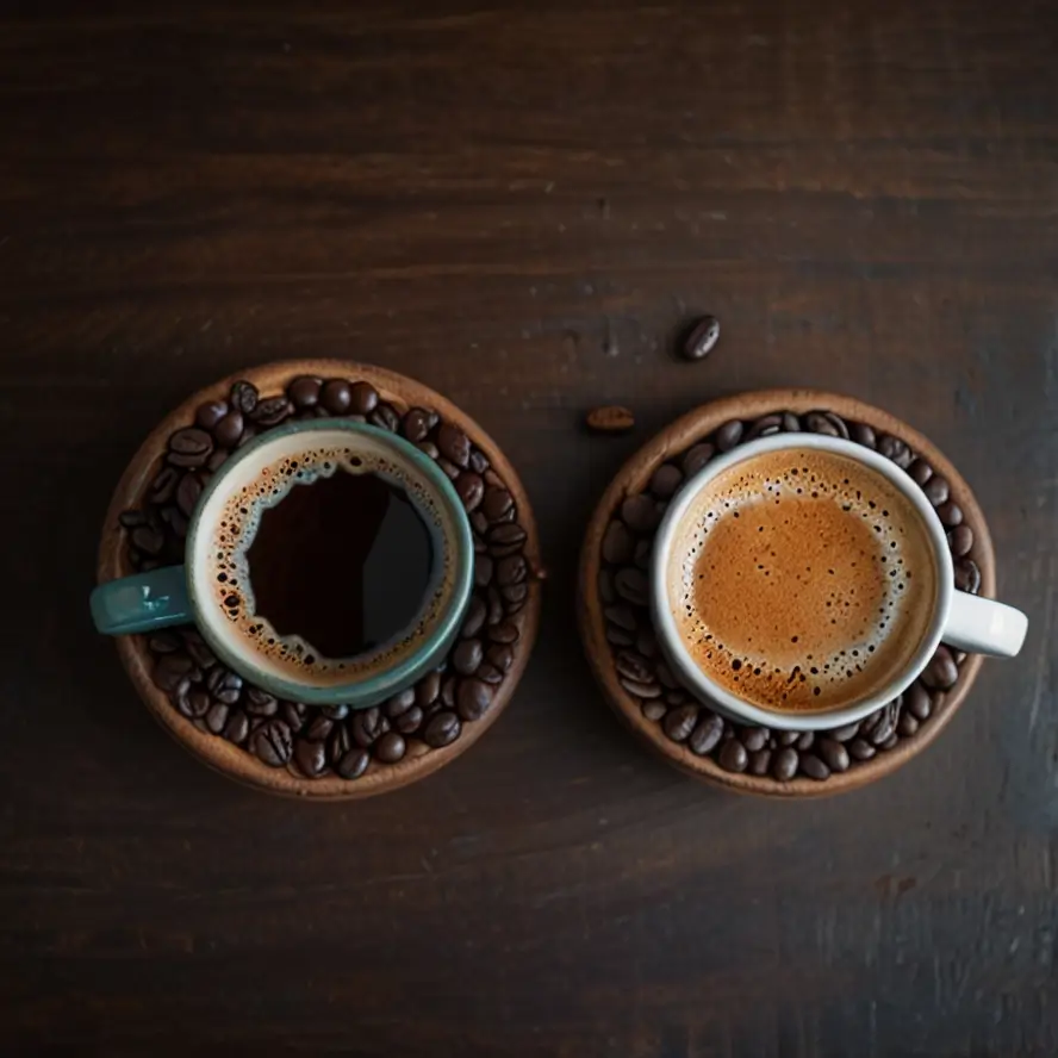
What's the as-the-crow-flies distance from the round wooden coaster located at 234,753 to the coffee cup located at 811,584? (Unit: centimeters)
~17.5 centimeters.
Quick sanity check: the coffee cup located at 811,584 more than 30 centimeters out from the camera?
Yes.
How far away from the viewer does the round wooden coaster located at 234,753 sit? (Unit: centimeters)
~52.9 centimeters.
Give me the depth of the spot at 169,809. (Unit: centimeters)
~56.6 centimeters.
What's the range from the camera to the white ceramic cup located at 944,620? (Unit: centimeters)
~49.5 centimeters.
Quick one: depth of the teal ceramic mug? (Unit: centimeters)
~51.5 centimeters.
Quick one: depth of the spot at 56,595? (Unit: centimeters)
~56.8 centimeters.
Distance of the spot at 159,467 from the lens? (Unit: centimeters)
~53.3 centimeters.
